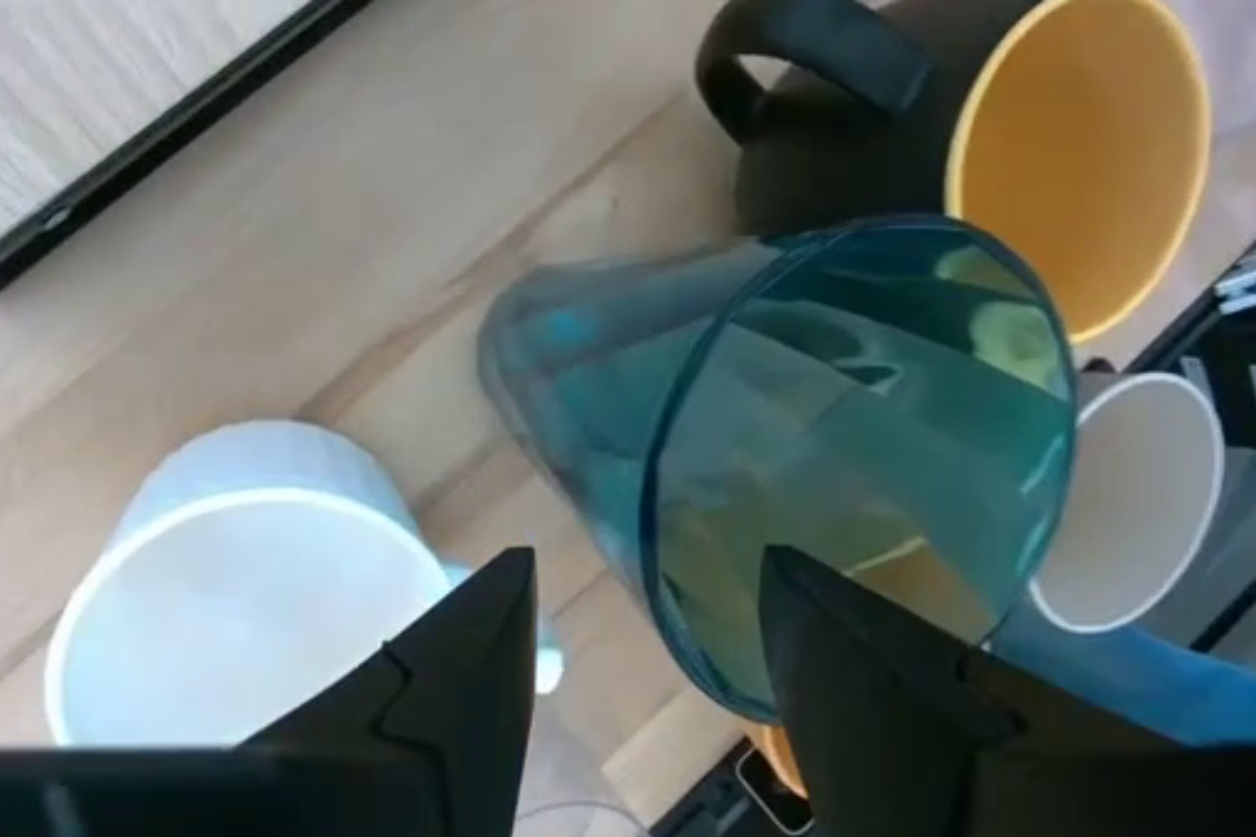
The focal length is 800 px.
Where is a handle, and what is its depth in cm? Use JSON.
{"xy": [845, 40], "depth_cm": 18.7}
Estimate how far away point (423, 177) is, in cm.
24.4
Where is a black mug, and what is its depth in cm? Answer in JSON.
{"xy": [1007, 114], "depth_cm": 23.7}
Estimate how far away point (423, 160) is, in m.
0.24
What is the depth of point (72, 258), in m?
0.22
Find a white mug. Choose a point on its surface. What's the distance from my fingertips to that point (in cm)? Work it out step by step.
Where the fingertips would meet: at (654, 588), depth: about 11.0 cm
White mug: at (1149, 433), depth: about 25.5 cm
Forward = object depth - fingertip depth = 25.5 - 11.0 = 14.5 cm
Right of the fingertips: about 17.4 cm
Down from the fingertips: about -2.4 cm
Straight-line distance = sqrt(forward^2 + right^2 + down^2) = sqrt(14.5^2 + 17.4^2 + (-2.4)^2) = 22.8 cm
